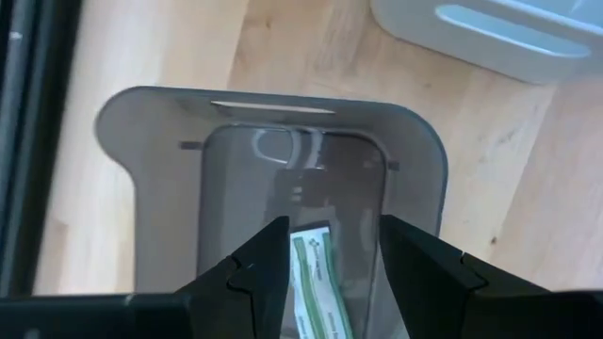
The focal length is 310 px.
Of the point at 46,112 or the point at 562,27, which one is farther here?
the point at 46,112

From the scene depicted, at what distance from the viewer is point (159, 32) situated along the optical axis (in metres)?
0.199

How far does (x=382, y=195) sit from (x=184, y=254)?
13.4 centimetres

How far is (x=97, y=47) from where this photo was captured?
20.6 cm

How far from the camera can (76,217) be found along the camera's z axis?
0.222 meters

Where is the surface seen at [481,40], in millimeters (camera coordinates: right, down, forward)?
(79, -58, 134)

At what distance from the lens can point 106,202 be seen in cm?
21.7

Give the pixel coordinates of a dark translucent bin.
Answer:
(152,189)

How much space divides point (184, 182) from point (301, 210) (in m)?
0.076

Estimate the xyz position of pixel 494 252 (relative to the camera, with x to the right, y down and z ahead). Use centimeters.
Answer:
(11.5, 4.9, 18.3)

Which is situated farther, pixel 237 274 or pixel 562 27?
pixel 562 27

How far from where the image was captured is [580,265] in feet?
0.580

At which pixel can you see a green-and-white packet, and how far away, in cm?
[316,274], 19.7 cm

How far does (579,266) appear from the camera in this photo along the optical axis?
0.177 m

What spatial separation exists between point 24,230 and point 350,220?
0.750ft

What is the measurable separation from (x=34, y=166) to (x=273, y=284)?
0.735 ft

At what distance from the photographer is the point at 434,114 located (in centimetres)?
18.0

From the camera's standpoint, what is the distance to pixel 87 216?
0.221 meters

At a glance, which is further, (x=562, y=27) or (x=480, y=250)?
(x=480, y=250)
